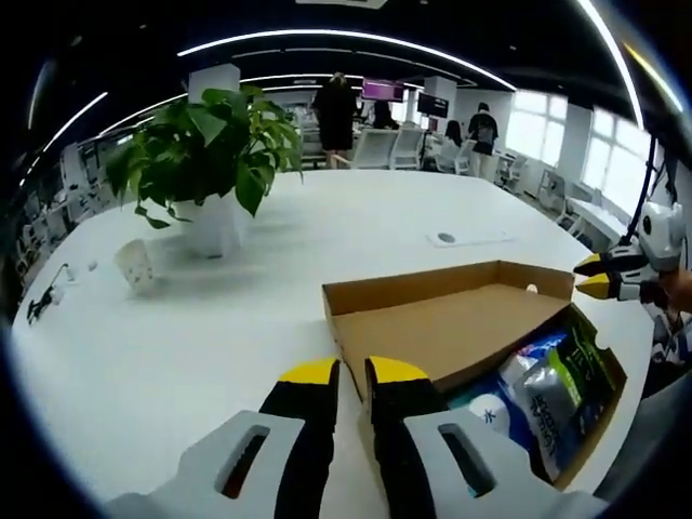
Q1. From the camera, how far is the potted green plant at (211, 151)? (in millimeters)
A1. 238 millimeters

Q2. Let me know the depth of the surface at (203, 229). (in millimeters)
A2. 333 millimeters

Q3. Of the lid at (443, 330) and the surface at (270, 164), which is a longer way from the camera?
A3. the surface at (270, 164)

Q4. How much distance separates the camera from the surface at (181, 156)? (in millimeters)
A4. 214 millimeters

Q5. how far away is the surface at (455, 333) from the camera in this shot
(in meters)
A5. 0.201 meters

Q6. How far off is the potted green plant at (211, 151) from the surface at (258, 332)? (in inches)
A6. 9.7 inches

